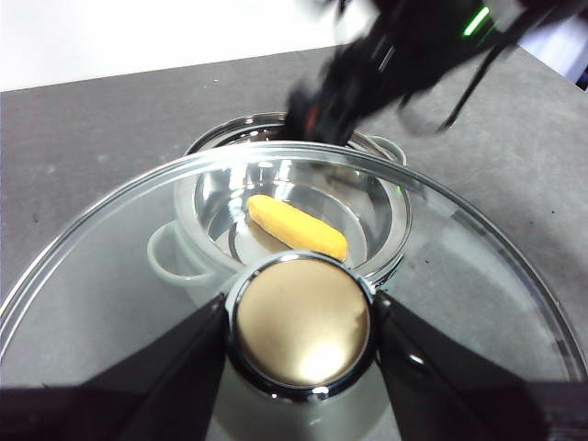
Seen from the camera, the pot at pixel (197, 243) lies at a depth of 0.357 m.
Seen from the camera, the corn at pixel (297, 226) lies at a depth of 0.430 m.
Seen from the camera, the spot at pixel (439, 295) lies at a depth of 0.519 m.
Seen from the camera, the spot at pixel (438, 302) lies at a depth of 0.511 m.
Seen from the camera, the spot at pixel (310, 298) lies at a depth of 0.117 m.
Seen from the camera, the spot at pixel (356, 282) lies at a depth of 0.121 m.
